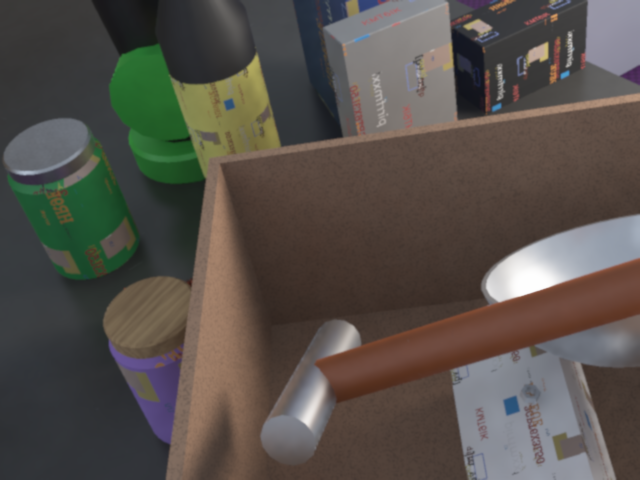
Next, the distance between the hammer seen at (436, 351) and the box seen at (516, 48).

It's about 0.480 m.

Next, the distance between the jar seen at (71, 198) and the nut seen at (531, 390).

It's about 0.406 m.

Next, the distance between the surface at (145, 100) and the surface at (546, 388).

It's about 0.469 m.

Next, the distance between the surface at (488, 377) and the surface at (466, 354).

It's about 0.111 m.

